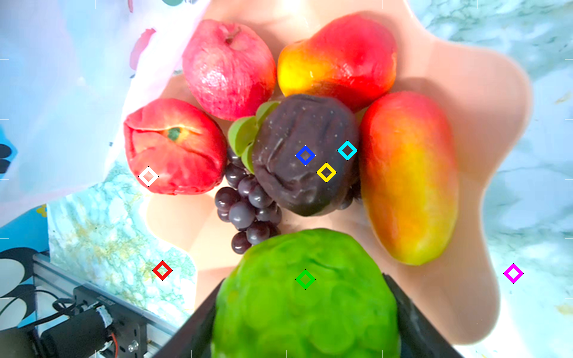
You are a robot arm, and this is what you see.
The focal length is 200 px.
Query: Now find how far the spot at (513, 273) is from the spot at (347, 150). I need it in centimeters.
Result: 14.8 cm
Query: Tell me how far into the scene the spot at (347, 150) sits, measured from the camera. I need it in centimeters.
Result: 9.0 cm
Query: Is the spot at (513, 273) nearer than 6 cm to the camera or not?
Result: no
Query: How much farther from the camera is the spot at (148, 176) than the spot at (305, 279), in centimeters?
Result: 5.9 cm
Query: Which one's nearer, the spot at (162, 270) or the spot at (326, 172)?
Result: the spot at (326, 172)
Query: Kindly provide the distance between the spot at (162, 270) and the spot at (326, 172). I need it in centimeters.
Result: 31.0 cm
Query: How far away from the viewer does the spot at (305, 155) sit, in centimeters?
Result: 8.6 cm
